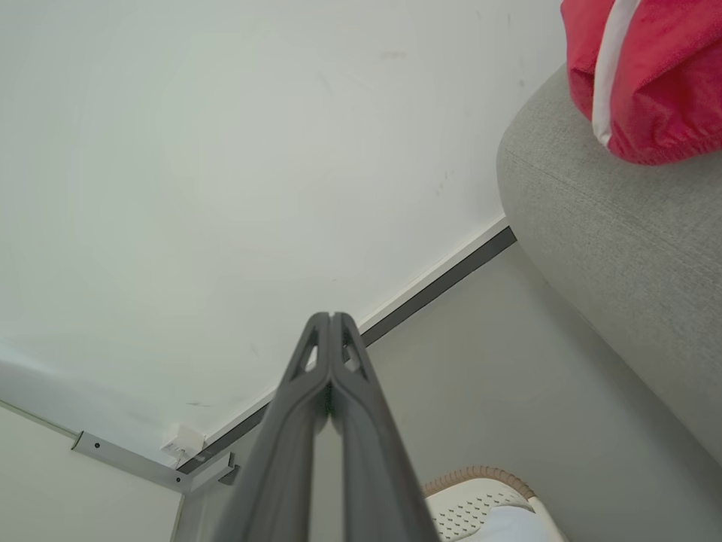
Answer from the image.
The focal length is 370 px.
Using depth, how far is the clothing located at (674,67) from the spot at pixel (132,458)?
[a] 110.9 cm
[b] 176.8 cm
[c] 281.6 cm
a
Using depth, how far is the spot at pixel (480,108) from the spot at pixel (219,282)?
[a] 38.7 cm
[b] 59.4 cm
b
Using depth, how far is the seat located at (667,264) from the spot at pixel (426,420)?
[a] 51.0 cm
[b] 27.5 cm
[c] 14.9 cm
a
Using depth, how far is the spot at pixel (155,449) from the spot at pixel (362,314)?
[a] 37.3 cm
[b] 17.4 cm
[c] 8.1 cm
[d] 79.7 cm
d
